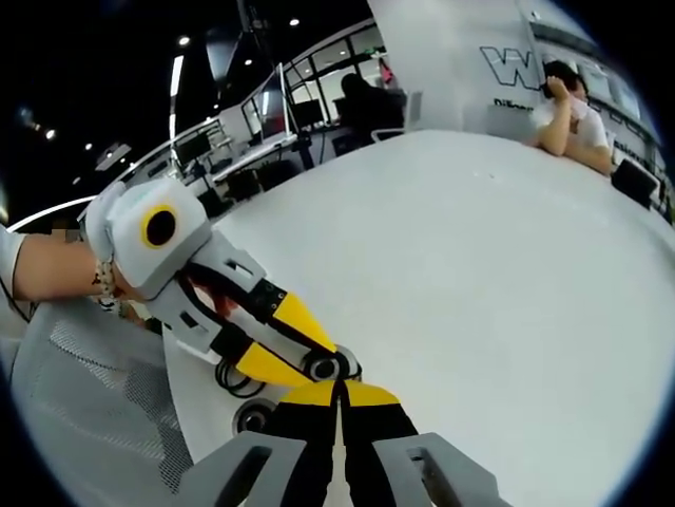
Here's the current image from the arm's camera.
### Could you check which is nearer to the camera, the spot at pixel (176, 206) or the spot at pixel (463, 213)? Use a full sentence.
Between the spot at pixel (176, 206) and the spot at pixel (463, 213), the one that comes first in depth is the spot at pixel (176, 206).

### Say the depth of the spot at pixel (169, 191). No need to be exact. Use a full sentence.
The depth at the spot at pixel (169, 191) is 10 cm.

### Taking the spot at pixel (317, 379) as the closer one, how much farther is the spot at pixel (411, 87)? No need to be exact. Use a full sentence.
Relative to the camera, the spot at pixel (411, 87) is deeper than the spot at pixel (317, 379) by 157 cm.

